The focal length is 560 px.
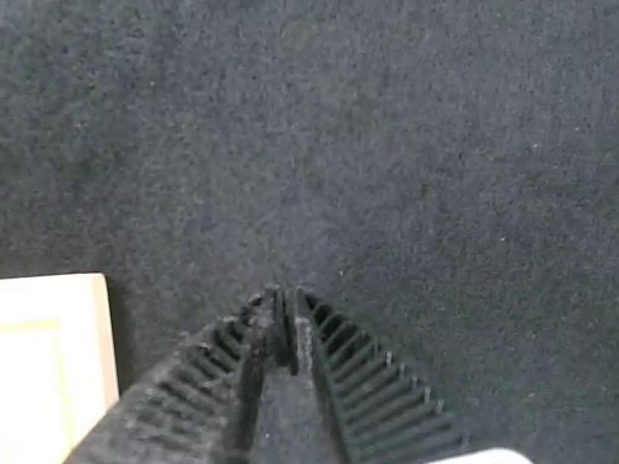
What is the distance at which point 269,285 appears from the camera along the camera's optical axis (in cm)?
14.7

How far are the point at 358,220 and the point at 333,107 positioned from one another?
0.098 feet

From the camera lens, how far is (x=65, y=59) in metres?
0.146

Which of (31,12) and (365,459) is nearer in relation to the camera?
(365,459)

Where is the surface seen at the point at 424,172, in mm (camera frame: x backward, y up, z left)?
(-144, 15, -30)

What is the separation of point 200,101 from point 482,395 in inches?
4.20

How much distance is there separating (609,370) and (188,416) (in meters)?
0.112

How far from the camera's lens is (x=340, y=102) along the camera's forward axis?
0.143 m

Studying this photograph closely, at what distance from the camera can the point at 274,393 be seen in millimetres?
148

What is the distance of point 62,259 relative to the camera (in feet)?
0.488

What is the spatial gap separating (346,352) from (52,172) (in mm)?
92

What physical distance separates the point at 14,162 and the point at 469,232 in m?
0.120

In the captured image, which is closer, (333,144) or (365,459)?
(365,459)

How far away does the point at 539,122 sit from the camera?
142mm

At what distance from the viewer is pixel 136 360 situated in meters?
0.150

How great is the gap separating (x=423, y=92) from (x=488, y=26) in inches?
0.92

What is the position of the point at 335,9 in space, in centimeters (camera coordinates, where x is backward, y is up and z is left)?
(-14.2, 5.7, -0.7)

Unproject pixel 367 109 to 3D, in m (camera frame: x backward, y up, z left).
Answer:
(-0.143, 0.032, -0.015)

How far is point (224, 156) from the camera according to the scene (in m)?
0.145

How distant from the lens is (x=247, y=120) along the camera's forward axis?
5.70 inches

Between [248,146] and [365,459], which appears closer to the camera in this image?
[365,459]
